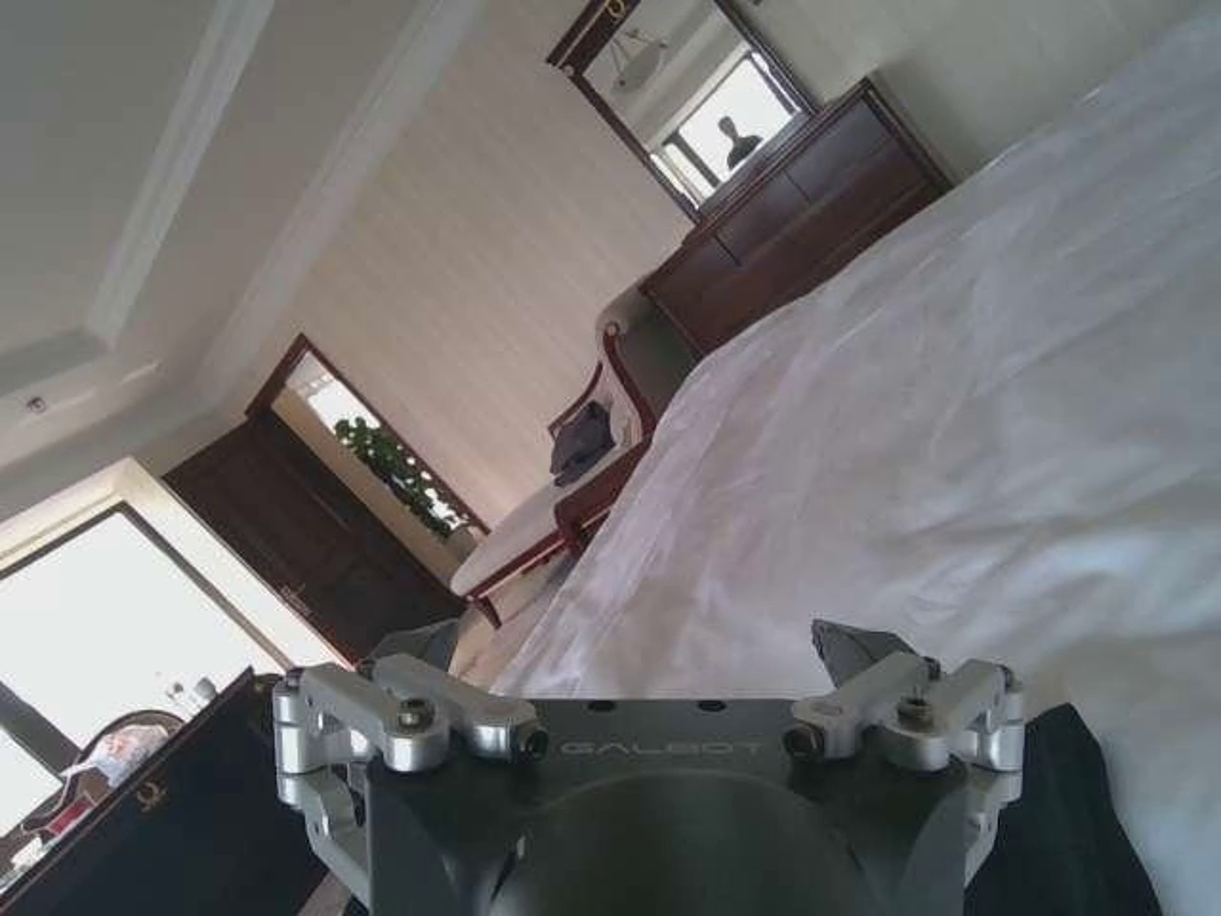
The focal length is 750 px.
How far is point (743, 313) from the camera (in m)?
3.10
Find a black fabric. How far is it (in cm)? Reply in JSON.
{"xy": [582, 439], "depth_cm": 359.7}
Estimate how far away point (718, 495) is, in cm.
84.1
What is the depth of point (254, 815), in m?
3.04
